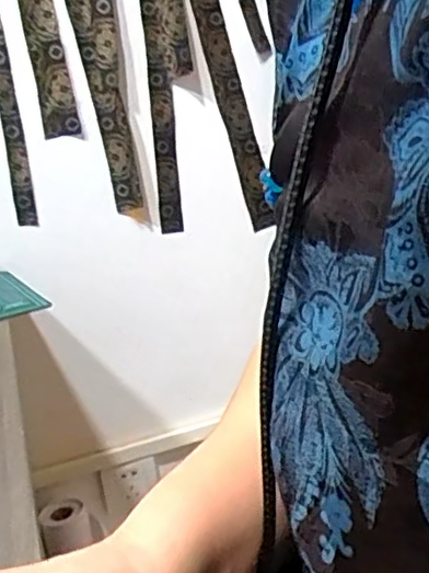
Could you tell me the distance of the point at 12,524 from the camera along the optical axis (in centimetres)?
37.8

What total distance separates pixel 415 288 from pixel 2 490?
1.096 feet

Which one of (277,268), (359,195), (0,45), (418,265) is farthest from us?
(0,45)

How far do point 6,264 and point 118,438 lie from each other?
31.6 centimetres

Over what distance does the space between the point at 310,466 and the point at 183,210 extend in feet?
2.835

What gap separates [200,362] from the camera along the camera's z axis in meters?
1.116

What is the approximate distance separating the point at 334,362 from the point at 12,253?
852 millimetres

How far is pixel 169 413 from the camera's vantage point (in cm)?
110.2

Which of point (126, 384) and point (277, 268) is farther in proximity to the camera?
point (126, 384)

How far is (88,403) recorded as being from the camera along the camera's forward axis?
41.75 inches

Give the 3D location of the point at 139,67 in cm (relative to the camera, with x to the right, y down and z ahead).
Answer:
(-10.5, -31.2, 98.9)

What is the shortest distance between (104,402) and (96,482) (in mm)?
120

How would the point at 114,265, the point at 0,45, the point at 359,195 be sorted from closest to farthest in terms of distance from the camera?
the point at 359,195, the point at 0,45, the point at 114,265

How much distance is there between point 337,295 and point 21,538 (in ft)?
0.811

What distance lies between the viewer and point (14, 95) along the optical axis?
3.101ft

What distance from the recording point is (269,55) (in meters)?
1.033

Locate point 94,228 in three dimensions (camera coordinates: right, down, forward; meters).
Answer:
(-0.175, -0.086, 1.031)

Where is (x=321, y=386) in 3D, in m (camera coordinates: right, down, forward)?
(0.032, 0.030, 0.203)

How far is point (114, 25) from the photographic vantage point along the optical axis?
3.162 feet

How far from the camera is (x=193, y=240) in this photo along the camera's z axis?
1069 mm

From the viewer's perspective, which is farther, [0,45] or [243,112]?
[243,112]

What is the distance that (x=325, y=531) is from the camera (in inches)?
7.88

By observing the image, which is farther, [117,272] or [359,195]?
[117,272]
